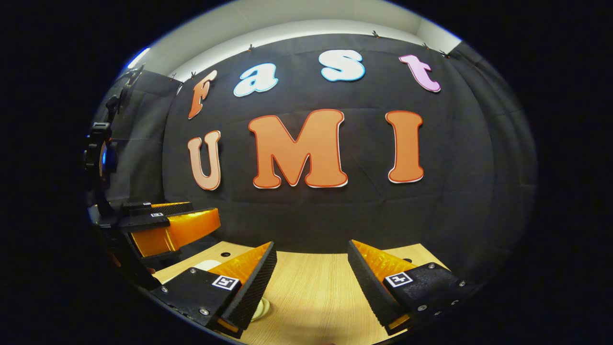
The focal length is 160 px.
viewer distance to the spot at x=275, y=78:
542 mm
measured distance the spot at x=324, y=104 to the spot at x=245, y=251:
826 mm
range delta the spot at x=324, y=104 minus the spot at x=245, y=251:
-133 mm
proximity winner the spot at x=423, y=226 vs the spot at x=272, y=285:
The spot at x=272, y=285
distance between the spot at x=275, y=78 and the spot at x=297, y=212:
664 mm
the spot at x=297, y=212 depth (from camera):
592 mm
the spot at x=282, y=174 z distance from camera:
567 mm
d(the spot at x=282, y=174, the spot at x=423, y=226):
671 mm
